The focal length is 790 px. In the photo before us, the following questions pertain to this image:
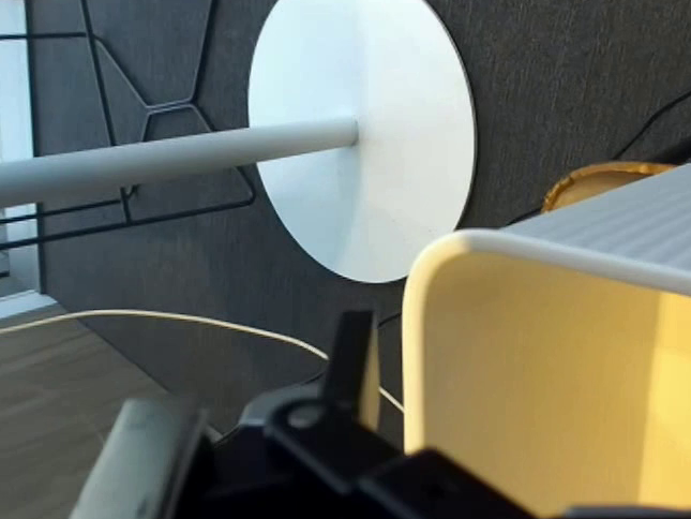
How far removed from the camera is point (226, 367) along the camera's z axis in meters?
1.927

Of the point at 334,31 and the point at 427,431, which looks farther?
the point at 334,31

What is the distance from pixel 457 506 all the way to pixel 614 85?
3.484 feet

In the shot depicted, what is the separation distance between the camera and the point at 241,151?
1.281m

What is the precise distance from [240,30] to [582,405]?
149.6 centimetres

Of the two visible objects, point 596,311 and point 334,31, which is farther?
point 334,31

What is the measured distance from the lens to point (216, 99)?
1755mm

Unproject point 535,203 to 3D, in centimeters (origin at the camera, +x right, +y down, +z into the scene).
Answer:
(29.4, -8.8, 119.3)

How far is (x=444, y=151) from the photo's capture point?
4.232ft

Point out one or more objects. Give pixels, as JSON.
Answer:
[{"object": "thin white cord", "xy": [197, 315]}]

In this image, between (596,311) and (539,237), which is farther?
(596,311)

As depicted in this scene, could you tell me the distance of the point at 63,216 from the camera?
7.465ft

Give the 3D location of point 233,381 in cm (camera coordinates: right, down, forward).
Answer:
(-26.1, 28.9, 192.4)

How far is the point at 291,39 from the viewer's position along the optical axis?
1.506 m

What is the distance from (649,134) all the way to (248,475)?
3.359 feet

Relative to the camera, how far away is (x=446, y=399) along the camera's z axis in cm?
21.8

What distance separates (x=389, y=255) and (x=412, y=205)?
11.7cm

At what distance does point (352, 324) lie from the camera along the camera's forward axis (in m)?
0.152
